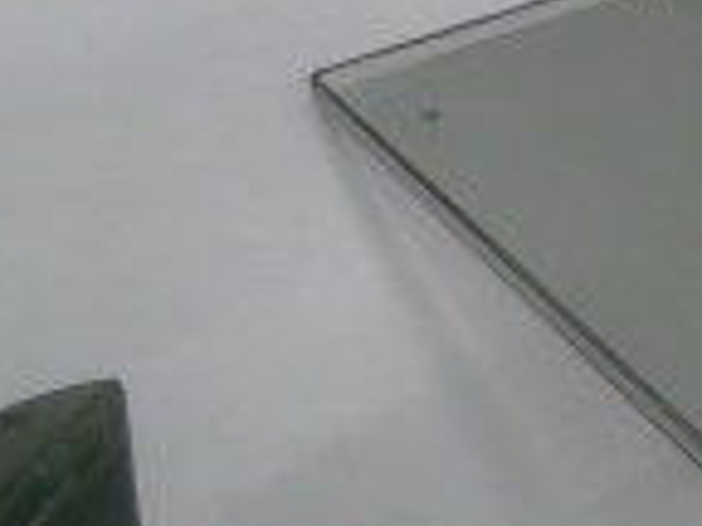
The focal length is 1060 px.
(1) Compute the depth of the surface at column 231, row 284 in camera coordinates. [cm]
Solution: 17.1 cm.
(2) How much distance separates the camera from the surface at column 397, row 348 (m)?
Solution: 0.167 m.
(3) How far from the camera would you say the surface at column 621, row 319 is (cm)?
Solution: 17.5 cm.
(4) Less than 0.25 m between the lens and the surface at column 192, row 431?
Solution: Yes.
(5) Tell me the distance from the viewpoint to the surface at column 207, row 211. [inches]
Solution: 7.0 in.
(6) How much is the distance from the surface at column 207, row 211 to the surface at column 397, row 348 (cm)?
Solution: 3.9 cm.
